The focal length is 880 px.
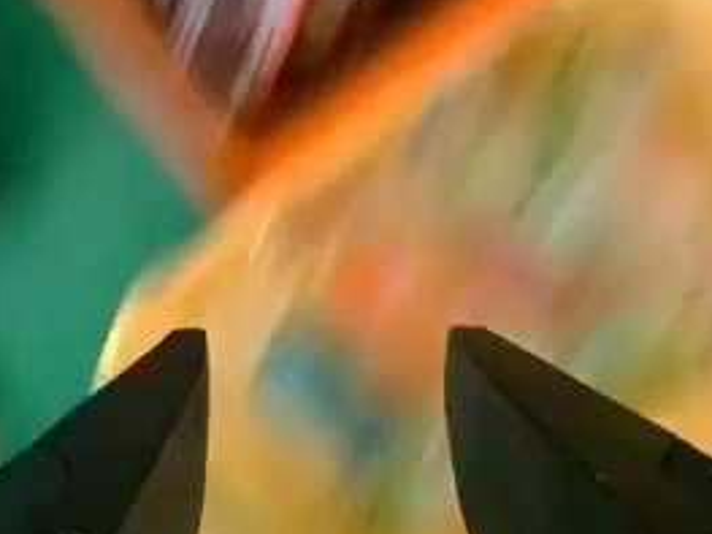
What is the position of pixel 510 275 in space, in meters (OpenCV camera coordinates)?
(0.034, 0.002, 0.206)

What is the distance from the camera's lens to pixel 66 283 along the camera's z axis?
0.752 ft

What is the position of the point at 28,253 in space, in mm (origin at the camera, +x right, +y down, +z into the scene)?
(-88, -3, 227)

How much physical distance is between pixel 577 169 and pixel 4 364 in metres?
0.154

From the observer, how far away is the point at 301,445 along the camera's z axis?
222 millimetres

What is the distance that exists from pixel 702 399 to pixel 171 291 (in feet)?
0.401

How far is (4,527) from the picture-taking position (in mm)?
59

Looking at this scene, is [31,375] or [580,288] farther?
[31,375]

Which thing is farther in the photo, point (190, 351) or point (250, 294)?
point (250, 294)

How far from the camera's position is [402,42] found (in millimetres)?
200

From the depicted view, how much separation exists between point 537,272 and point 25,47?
0.141 metres

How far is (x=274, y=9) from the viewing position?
7.18 inches

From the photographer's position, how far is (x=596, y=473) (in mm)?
72

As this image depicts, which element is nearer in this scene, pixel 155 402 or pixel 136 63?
pixel 155 402

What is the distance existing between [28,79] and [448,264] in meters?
0.119

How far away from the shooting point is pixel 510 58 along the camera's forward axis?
189 millimetres

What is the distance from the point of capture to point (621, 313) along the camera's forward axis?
0.209 m

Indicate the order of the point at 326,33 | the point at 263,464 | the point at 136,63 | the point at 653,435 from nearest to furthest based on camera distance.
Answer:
1. the point at 653,435
2. the point at 136,63
3. the point at 326,33
4. the point at 263,464

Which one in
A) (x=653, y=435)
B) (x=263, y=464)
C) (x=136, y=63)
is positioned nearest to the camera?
(x=653, y=435)

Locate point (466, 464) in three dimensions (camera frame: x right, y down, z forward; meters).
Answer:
(0.011, 0.021, 0.099)

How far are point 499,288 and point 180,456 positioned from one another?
13.5 centimetres

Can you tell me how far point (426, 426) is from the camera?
8.64 inches
